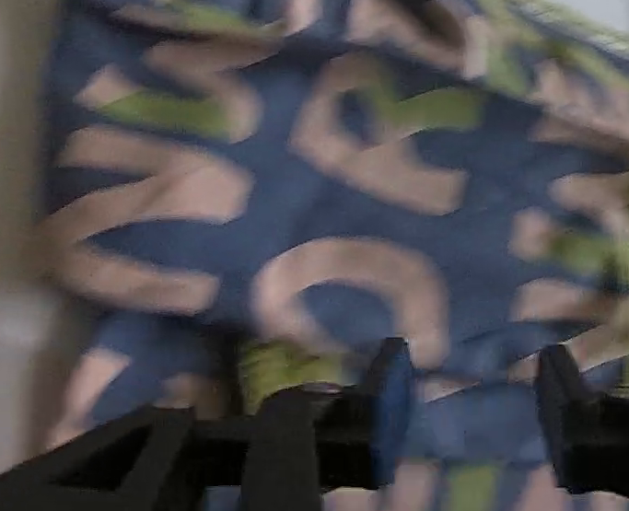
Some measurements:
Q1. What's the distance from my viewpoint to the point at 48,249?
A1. Looks like 0.225 m.

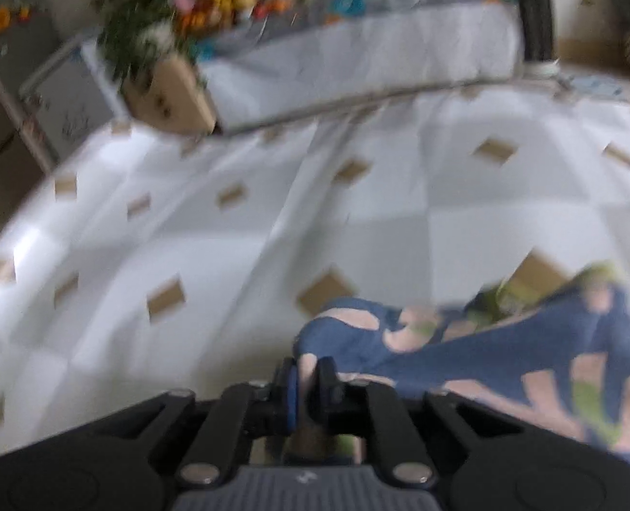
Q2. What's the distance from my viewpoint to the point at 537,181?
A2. Looks like 0.304 m.

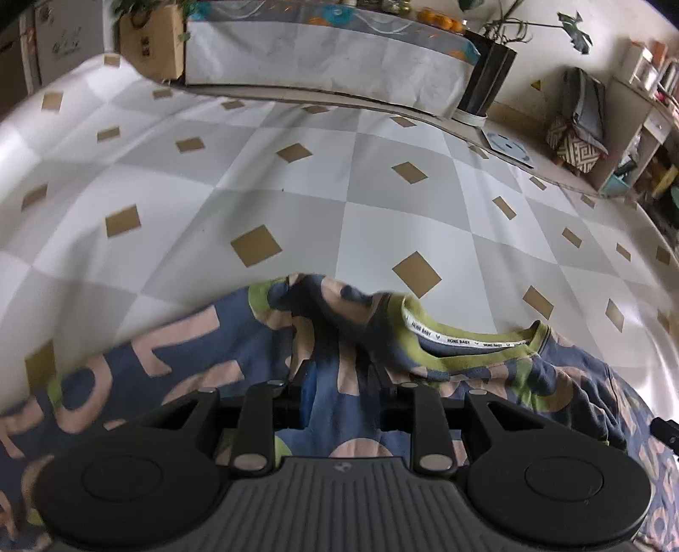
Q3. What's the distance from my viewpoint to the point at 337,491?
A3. Looks like 0.053 m.

